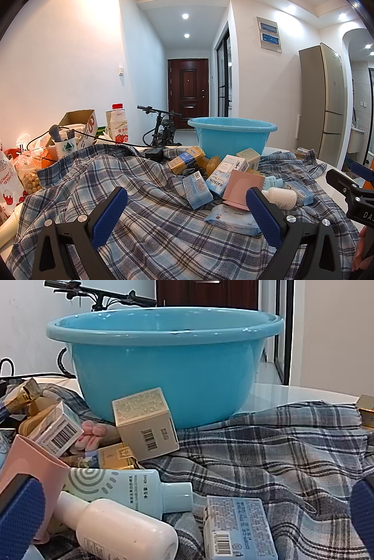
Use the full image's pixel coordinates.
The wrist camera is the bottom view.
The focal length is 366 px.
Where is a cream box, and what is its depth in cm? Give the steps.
Position in the image: (146, 429)
Edges: (135, 393), (154, 457)
Size in the image = √((154 − 135)² + (457 − 393)²) = 67 px
Actual size ≈ 6.4 cm
Distance = focal length × actual size ÷ size in the image = 366 × 6.4 ÷ 67 = 35.0 cm
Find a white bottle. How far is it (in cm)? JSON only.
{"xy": [119, 530], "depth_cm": 19.9}
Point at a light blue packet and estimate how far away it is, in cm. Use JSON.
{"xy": [241, 542], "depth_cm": 20.8}
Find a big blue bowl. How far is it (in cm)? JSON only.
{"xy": [164, 366], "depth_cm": 35.5}
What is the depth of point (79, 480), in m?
0.248
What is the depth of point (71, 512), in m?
0.218
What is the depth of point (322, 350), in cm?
156.9
